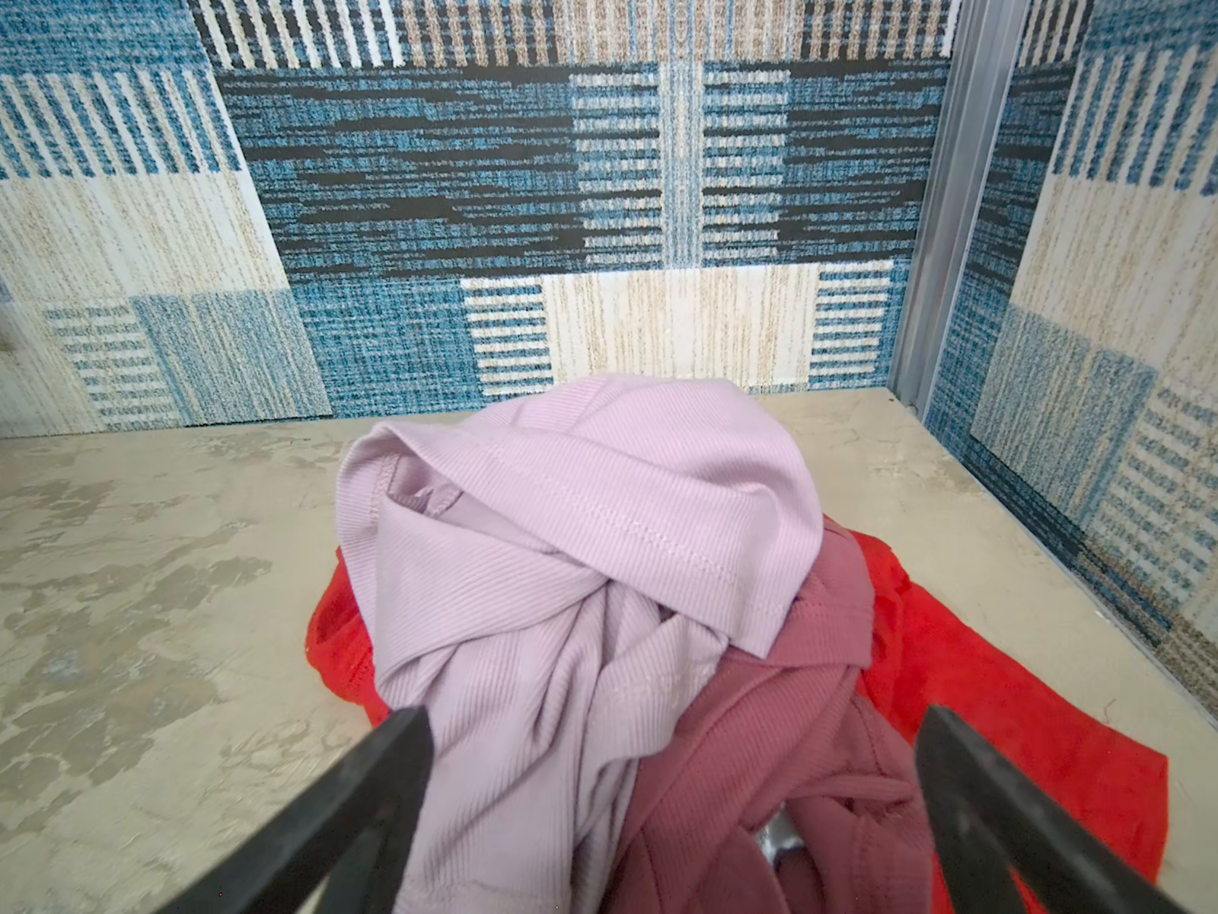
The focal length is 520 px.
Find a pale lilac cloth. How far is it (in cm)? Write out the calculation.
Location: (582, 538)
Opposite edges: (558, 387), (625, 812)
Apparent size = sqrt((625 - 558)^2 + (812 - 387)^2) = 430 px
True size ≈ 13.4 cm
Depth = focal length * true size / apparent size = 520 * 13.4 / 430 = 16.2 cm
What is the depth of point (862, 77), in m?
0.409
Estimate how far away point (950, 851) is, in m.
0.086
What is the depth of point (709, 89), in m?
0.404
